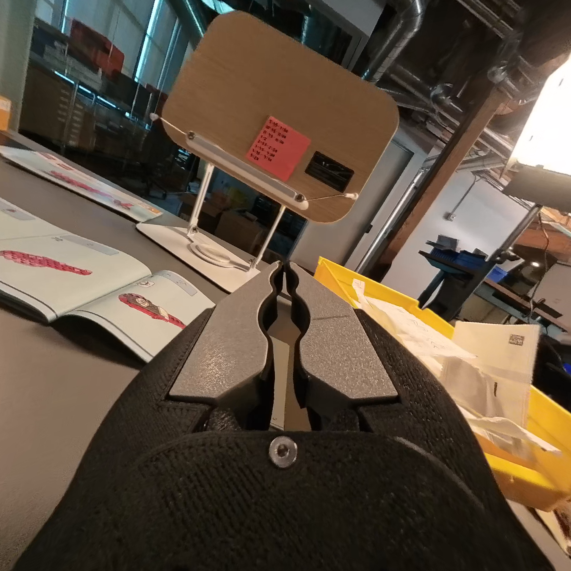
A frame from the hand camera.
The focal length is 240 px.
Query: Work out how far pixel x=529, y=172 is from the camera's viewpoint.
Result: Looks like 60.7 cm.
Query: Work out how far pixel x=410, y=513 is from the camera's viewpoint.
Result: Looks like 4.2 cm.
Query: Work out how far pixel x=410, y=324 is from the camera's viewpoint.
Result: Looks like 28.3 cm.
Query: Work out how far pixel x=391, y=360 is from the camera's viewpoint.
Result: Looks like 7.5 cm.
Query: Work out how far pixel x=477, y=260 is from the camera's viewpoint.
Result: Looks like 181.5 cm.
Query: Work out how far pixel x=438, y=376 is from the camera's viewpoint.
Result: Looks like 24.2 cm.
